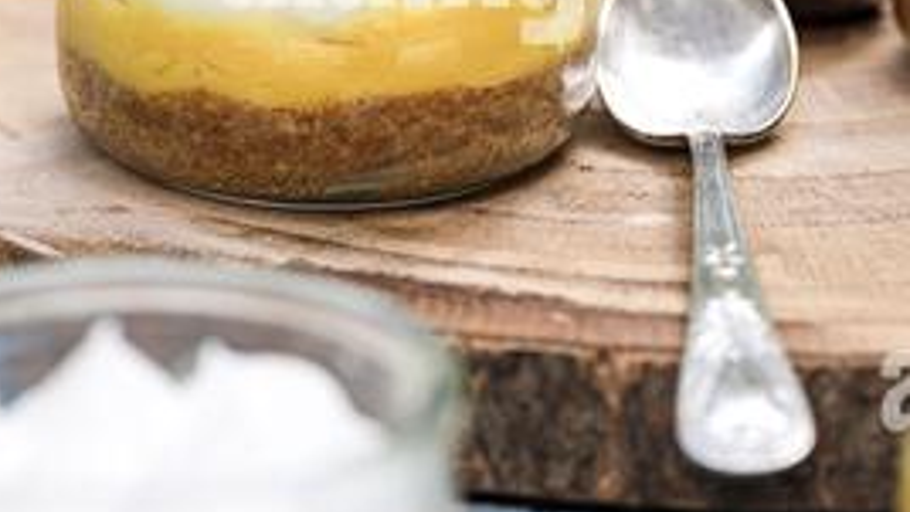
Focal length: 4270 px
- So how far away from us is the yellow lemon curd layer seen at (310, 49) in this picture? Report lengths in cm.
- 65.2 cm
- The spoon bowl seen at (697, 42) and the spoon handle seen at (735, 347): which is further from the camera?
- The spoon bowl
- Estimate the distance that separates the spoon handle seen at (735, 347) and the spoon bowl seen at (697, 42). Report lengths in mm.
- 122 mm
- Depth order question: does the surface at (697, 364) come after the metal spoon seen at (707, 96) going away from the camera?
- No
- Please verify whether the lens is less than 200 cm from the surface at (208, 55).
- Yes
